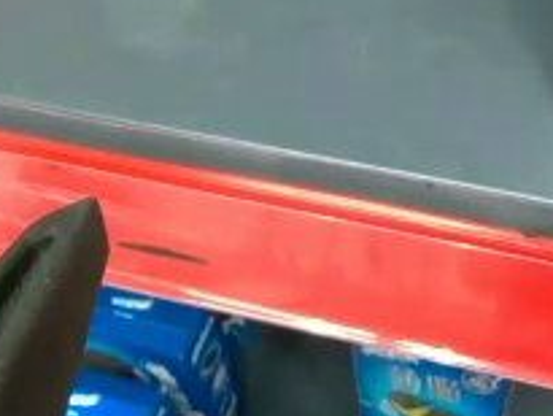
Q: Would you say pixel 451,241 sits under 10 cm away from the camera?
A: nope
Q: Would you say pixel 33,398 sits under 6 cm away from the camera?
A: nope
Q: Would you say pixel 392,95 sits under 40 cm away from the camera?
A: yep
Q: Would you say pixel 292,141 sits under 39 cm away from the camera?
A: yep
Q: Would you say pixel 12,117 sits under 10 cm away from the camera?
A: nope
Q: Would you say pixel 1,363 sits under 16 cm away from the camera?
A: yep
